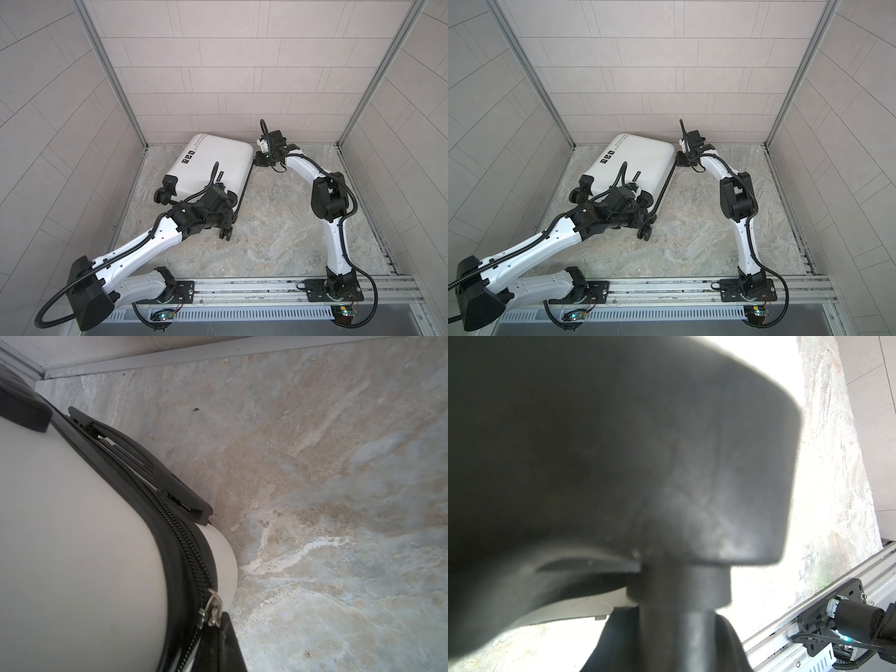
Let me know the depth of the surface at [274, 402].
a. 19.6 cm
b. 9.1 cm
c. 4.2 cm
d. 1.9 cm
a
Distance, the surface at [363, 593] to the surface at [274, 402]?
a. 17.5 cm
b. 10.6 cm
a
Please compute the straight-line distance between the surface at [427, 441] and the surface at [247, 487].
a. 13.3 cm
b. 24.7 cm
a
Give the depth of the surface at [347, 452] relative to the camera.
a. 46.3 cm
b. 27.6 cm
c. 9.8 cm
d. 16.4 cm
d
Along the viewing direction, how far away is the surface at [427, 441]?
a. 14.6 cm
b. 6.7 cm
a
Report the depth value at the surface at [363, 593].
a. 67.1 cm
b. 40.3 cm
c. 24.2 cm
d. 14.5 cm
d
